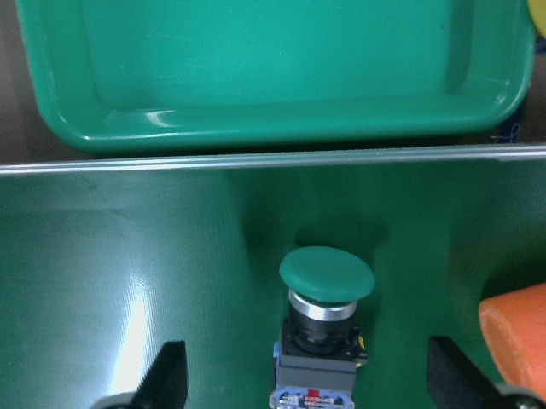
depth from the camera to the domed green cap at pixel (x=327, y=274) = 16.3 cm
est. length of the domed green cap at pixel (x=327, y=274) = 3.8 cm
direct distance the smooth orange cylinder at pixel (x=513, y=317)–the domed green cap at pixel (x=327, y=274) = 7.5 cm
